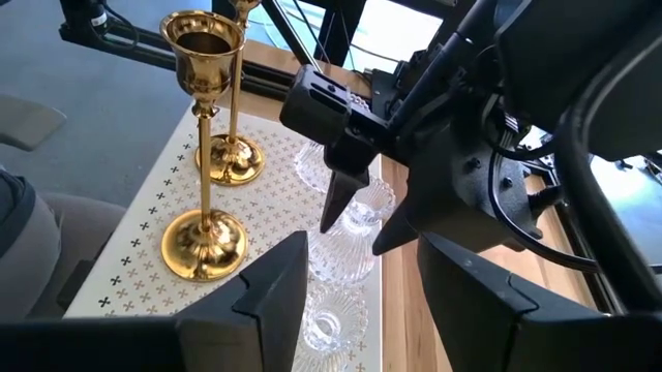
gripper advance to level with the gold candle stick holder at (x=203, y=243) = 13.7 centimetres
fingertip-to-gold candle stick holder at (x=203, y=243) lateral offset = Left: 11.8 centimetres
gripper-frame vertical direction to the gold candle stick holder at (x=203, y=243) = Down
